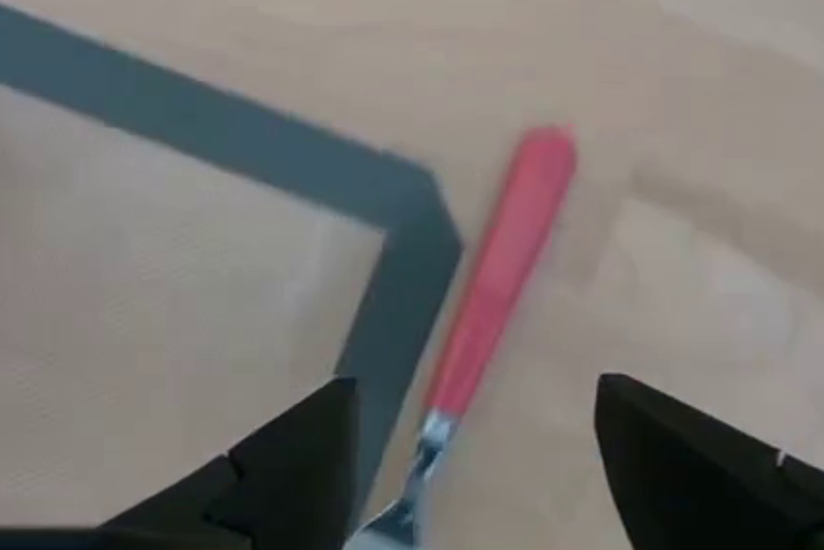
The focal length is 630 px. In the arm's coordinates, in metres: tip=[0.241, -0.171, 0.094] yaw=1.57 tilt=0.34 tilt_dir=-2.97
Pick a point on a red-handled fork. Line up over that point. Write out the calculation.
Red-handled fork: at (471, 329)
Going straight down, the gripper lands at: (466, 342)
Error right in the image: about 0.002 m
Error up in the image: about 0.004 m
Image right, in the arm's axes = (cos(yaw), sin(yaw)) = (cos(1.57), sin(1.57)) = (0.001, 1.000)
Image up, in the arm's axes = (-sin(yaw), cos(yaw)) = (-1.000, 0.001)
Move = error right * image right + error up * image up = 0.002 * (0.001, 1.000) + 0.004 * (-1.000, 0.001) = (-0.004, 0.002) m
Goal = tip + move = (0.241, -0.171) + (-0.004, 0.002) = (0.237, -0.169) m
Length of the move = sqrt((-0.004)^2 + 0.002^2) = 0.004 m
Already lined up (within 0.02 m)? 0.004 < 0.02, so yes
